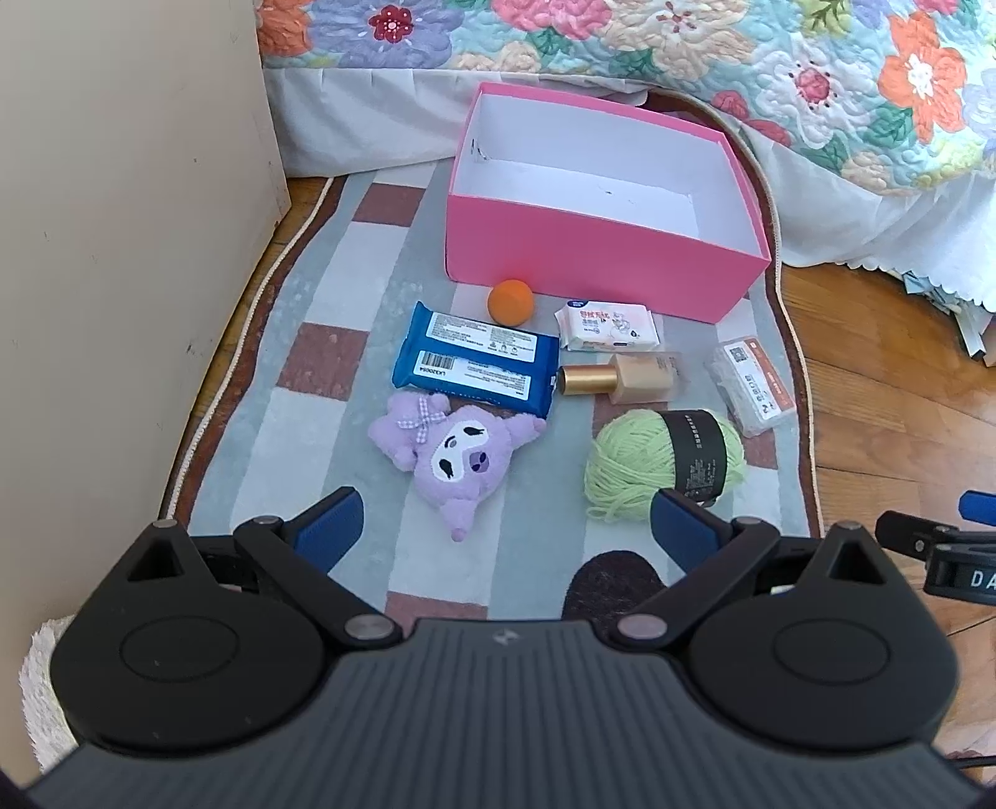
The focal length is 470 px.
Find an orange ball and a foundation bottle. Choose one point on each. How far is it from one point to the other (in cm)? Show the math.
Orange ball: at (511, 300), depth ≈ 38.2 cm
Foundation bottle: at (619, 376), depth ≈ 36.2 cm
Gap across the image ≈ 10.6 cm
Depth gap = 38.2 - 36.2 = 2.0 cm
Total distance = sqrt(gap across the image^2 + depth gap^2) = sqrt(10.6^2 + 2.0^2) = 10.8 cm
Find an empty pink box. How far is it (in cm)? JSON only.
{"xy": [597, 267], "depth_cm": 38.2}
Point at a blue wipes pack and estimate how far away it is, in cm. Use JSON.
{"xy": [475, 358], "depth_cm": 35.9}
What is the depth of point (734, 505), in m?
0.352
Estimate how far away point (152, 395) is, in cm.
30.7
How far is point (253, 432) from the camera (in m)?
0.342
